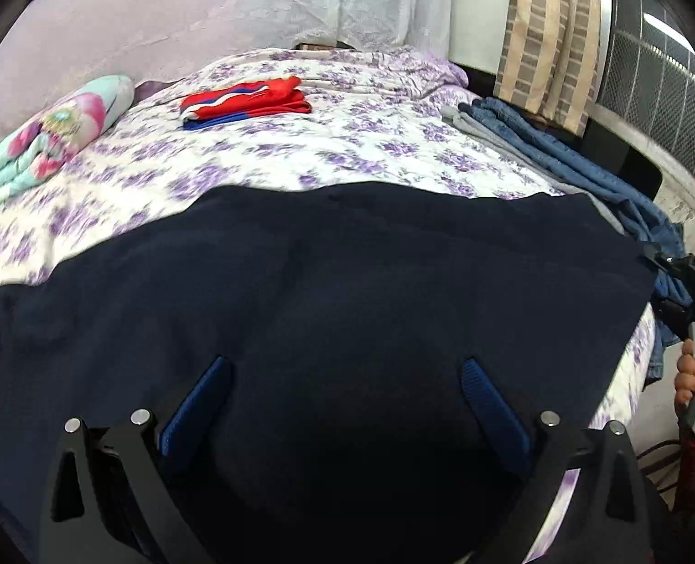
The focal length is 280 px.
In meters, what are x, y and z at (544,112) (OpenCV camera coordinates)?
(0.562, -0.482, 0.540)

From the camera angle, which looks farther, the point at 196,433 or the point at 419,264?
the point at 419,264

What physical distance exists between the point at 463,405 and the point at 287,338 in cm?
7.7

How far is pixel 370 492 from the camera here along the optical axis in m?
0.08

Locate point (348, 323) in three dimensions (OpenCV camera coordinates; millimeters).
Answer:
(0, 18, 119)

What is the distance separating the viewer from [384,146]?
0.33 m

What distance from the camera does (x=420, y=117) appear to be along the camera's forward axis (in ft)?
1.59

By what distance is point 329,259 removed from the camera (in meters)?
0.14

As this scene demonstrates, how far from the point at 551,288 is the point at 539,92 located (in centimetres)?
72.1

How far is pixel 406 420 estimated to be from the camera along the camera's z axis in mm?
95

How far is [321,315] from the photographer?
12.1 cm

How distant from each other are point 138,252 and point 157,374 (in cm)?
7.5

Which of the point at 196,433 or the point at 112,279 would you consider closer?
the point at 196,433

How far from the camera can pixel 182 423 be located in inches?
2.56

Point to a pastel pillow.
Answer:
(51, 137)

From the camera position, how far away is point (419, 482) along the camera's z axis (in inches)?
3.20

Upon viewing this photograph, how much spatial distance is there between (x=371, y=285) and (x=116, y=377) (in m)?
0.13

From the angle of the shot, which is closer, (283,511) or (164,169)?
(283,511)
